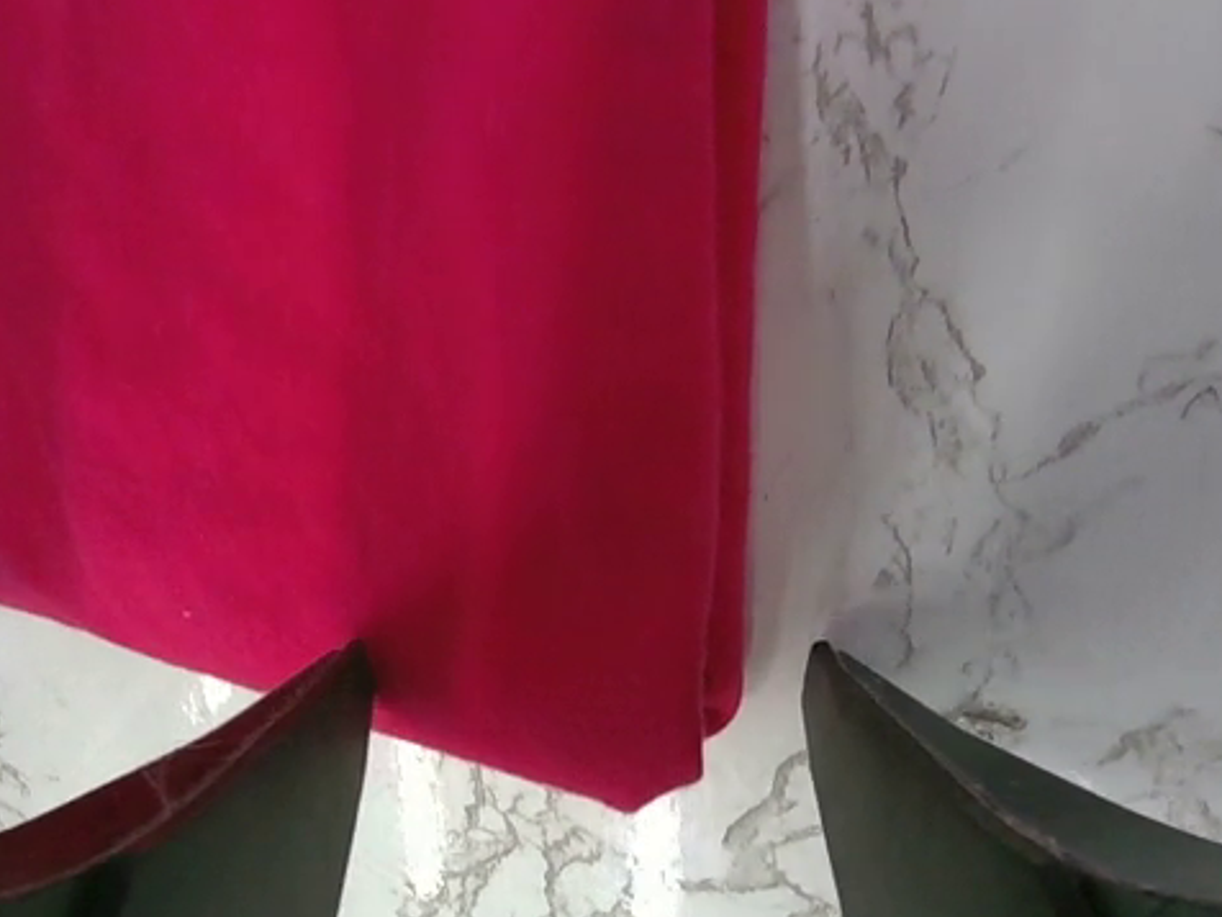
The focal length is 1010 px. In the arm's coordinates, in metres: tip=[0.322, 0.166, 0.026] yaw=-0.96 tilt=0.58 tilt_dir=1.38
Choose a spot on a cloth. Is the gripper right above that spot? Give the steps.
Cloth: at (270, 278)
Spot straight below the gripper: (585, 677)
Error right in the image ≈ -0.047 m
Error up in the image ≈ 0.055 m
Image right, in the arm's axes = (cos(yaw), sin(yaw)) = (cos(-0.96), sin(-0.96)) = (0.574, -0.819)
Image up, in the arm's axes = (-sin(yaw), cos(yaw)) = (0.819, 0.574)
Move = error right · image right + error up · image up = -0.047 · (0.574, -0.819) + 0.055 · (0.819, 0.574) = (0.018, 0.070) m
Goal = tip + move = (0.322, 0.166) + (0.018, 0.070) = (0.340, 0.236) m
Distance to move = √(0.018² + 0.070²) = 0.072 m
Lined up (within 0.02 m)? 0.072 ≥ 0.02, so no
